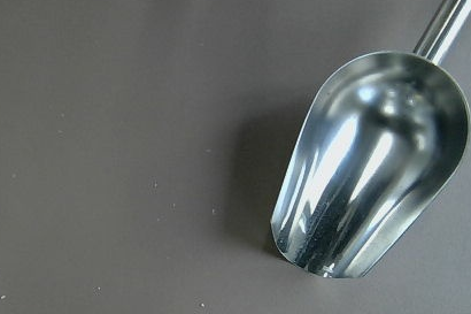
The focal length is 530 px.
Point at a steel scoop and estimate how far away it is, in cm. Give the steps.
Position in the image: (383, 137)
Endpoints: (340, 69), (467, 133)
Span in pixels = √((467 − 340)² + (133 − 69)²) = 142 px
True span ≈ 8.7 cm
Depth = focal length × true span ÷ span in pixels = 530 × 8.7 ÷ 142 = 32.5 cm
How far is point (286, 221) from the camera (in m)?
0.342
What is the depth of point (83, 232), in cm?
36.5
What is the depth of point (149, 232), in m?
0.364
